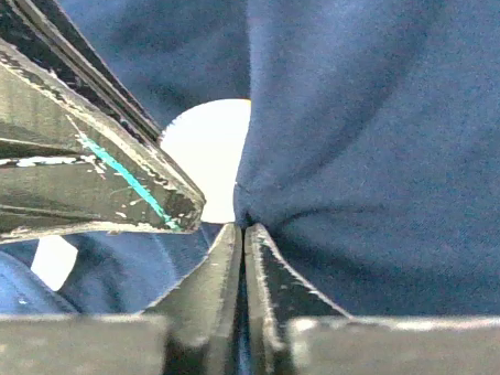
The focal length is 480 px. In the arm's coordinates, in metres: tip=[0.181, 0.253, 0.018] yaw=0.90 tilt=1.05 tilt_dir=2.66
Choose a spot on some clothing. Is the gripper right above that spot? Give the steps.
Clothing: pixel (466, 55)
Going straight down, the gripper lands at: (252, 233)
Error right in the picture ≈ 0.068 m
Error up in the picture ≈ 0.053 m
Picture right, in the arm's axes = (cos(yaw), sin(yaw)) = (cos(0.90), sin(0.90)) = (0.622, 0.783)
Picture up, in the arm's axes = (-sin(yaw), cos(yaw)) = (-0.783, 0.622)
Move = error right * picture right + error up * picture up = 0.068 * (0.622, 0.783) + 0.053 * (-0.783, 0.622) = (0.001, 0.086) m
Target = tip + move = (0.181, 0.253) + (0.001, 0.086) = (0.182, 0.339) m
Distance to move = sqrt(0.001^2 + 0.086^2) = 0.086 m
Lined up (within 0.02 m)? 0.086 >= 0.02, so no
